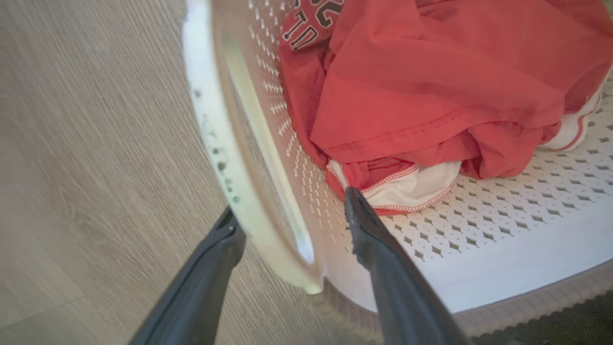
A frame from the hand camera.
Prompt: Camera-to-point (119, 215) range in centimeters? Return JSON.
Response: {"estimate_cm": 24.8}

Prompt: Please compute the straight-line distance between point (84, 300) and point (101, 281). [centimeters] Return JSON.
Response: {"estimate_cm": 4.4}

Prompt: What depth would a depth sensor at the camera report for point (259, 303) in centimeters? Return JSON.
Response: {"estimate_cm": 28.8}

